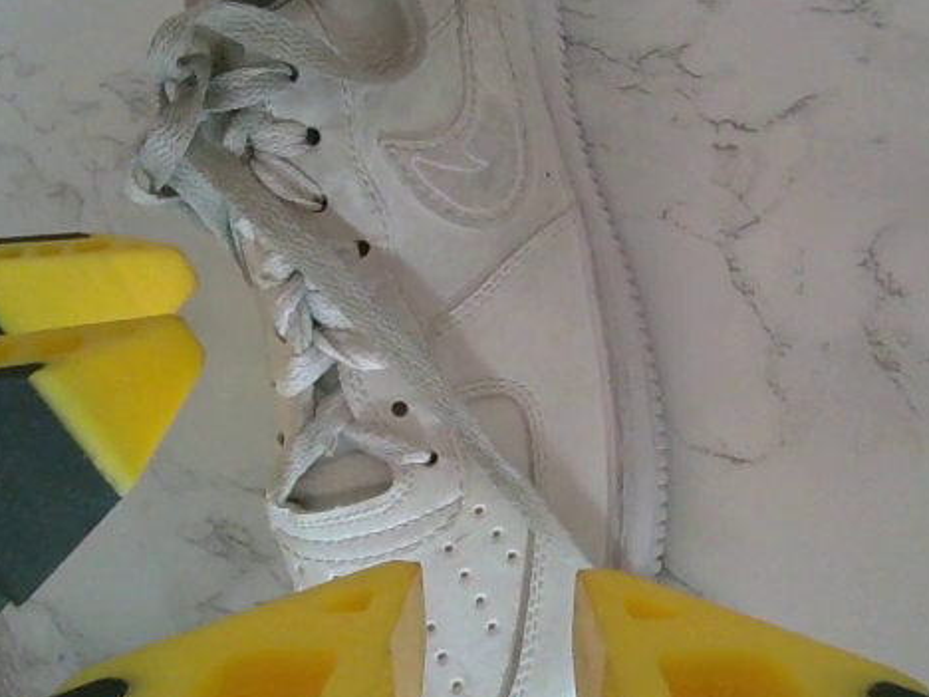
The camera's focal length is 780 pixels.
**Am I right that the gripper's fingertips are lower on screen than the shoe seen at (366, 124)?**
Yes.

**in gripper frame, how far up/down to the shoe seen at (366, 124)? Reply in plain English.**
The TCP, moving up or down in the gripper's frame to center on the shoe seen at (366, 124), needs to go 3.6 cm up.

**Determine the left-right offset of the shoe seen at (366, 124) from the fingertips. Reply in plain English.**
To be in line with the shoe seen at (366, 124), the fingertips should slide 3.0 cm left.

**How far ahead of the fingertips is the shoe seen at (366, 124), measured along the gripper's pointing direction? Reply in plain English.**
Along the gripper's pointing direction, the shoe seen at (366, 124) lies ahead of the fingertips by 10.1 cm.

